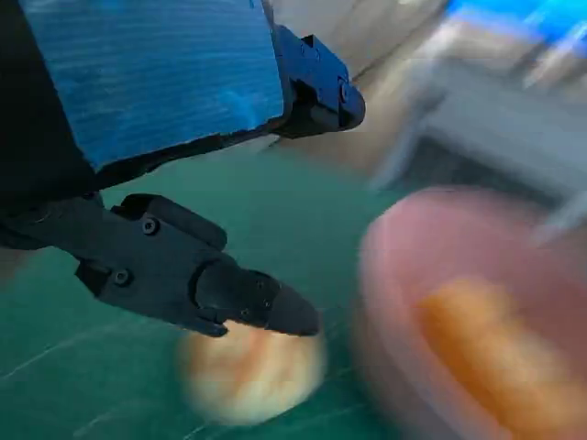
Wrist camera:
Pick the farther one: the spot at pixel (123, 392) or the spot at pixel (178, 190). spot at pixel (178, 190)
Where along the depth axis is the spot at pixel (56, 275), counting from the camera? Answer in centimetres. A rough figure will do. 25
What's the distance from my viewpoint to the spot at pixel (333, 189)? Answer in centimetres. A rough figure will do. 45
